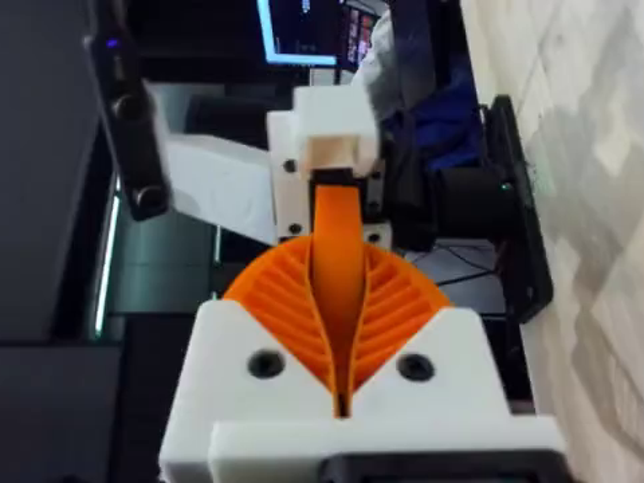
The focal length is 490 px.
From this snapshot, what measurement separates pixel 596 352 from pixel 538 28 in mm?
258

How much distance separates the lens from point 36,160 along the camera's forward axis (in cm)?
195.1

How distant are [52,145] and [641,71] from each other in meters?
2.158

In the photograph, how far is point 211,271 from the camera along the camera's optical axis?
295.2 centimetres

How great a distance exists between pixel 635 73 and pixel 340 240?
8.74 inches

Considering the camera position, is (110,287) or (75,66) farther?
(110,287)

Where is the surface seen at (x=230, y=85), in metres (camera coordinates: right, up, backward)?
(-0.537, 0.915, -2.861)

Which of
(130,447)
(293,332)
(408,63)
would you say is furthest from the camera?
(130,447)

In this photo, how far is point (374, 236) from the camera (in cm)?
30.6

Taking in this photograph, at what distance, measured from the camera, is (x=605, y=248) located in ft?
0.980

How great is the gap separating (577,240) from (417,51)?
0.669 meters

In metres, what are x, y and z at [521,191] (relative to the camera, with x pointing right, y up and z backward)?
(0.163, 0.041, -0.401)

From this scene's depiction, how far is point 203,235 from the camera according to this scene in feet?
10.003

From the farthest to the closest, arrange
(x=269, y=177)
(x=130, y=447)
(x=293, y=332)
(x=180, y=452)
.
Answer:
1. (x=130, y=447)
2. (x=269, y=177)
3. (x=293, y=332)
4. (x=180, y=452)

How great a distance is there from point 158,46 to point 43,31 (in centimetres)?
57.6

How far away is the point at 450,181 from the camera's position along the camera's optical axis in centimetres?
40.8

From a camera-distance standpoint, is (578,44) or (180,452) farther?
(578,44)

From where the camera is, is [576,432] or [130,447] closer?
[576,432]

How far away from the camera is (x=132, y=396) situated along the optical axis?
1380 millimetres

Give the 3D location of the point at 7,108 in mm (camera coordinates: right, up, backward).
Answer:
(-1300, 553, -2029)

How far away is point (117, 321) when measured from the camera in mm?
2670

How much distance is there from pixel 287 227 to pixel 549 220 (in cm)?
21.6

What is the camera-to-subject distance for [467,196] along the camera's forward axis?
15.85 inches
